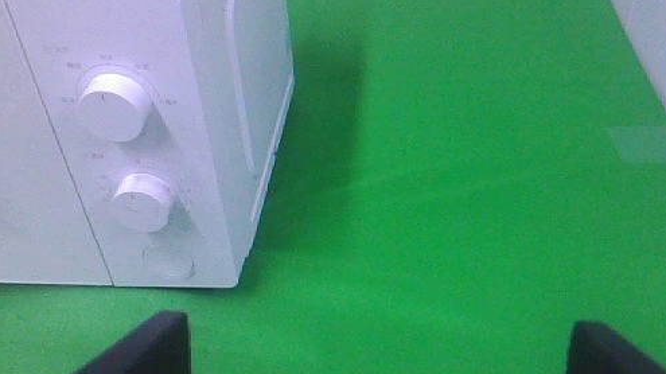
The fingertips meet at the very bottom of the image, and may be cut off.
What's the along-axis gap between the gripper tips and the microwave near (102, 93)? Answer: 26.8 cm or so.
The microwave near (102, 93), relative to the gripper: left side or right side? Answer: Left, no doubt.
